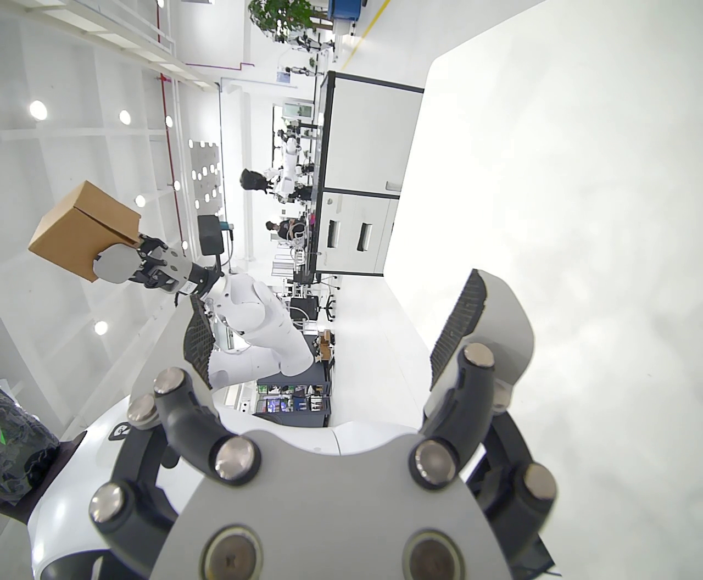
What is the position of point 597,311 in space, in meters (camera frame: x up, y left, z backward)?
(-0.039, -0.259, -0.252)

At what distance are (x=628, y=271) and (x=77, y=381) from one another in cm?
696.1

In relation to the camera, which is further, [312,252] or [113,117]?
[113,117]

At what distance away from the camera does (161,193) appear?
232.78 inches

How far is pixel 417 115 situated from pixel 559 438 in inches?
40.15

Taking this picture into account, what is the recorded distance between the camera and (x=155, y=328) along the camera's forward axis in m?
6.257

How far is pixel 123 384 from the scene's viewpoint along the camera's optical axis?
213.93 inches

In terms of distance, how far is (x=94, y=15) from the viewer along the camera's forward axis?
3.189 meters

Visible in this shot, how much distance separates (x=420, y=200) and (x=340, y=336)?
404.2 centimetres

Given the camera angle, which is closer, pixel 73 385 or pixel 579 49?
pixel 579 49

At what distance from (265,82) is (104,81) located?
3.288 metres

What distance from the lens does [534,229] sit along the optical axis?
335 millimetres

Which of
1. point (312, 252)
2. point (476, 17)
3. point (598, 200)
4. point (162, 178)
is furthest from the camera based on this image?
point (162, 178)

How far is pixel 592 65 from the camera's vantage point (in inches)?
10.08

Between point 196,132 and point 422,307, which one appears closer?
point 422,307

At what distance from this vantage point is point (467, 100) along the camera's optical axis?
48.4cm

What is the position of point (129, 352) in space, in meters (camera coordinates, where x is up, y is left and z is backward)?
(-1.739, 4.768, -5.576)

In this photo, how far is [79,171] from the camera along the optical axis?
4.192 meters

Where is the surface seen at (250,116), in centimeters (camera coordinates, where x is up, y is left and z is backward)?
(389.8, 234.5, -640.4)

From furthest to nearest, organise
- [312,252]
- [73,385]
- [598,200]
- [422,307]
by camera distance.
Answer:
[73,385]
[312,252]
[422,307]
[598,200]

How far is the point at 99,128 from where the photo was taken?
174.34 inches

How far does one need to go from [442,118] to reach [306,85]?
729.4 cm

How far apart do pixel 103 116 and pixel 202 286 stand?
257.73 inches
